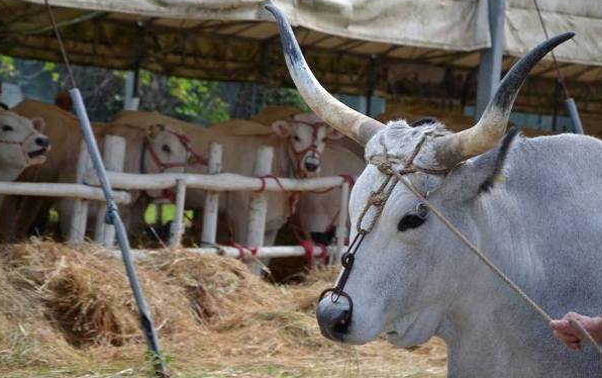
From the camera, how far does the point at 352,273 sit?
5853mm

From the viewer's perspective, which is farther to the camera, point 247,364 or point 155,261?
point 155,261

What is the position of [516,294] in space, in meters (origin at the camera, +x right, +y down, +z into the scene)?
(0.74, 0.36, 5.92)

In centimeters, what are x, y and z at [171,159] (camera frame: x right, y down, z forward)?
(-129, -30, 1713)

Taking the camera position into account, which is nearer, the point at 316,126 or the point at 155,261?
the point at 155,261

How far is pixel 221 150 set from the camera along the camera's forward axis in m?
16.1

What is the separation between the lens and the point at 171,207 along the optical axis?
23.6 m

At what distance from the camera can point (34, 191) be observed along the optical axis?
12315 mm

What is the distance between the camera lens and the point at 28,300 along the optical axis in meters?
11.3

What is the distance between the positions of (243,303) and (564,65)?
7.30 meters

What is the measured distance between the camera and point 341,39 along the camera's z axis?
63.2 ft

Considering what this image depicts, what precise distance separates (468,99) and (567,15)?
923cm

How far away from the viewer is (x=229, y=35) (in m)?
19.7

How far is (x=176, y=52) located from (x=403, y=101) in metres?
3.94

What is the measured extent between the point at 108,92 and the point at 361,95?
17299 mm

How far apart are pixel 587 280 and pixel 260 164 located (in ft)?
35.0

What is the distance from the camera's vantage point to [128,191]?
16.0 m

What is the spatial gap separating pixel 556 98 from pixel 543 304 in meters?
20.7

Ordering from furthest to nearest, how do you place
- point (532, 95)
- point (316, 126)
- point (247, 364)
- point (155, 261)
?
point (532, 95) → point (316, 126) → point (155, 261) → point (247, 364)

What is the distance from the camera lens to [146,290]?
12.3 metres

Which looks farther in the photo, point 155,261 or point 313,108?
point 155,261

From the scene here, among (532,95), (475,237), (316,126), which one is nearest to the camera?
(475,237)

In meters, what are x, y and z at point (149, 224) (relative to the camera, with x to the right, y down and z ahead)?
(-1.55, 0.37, 17.80)
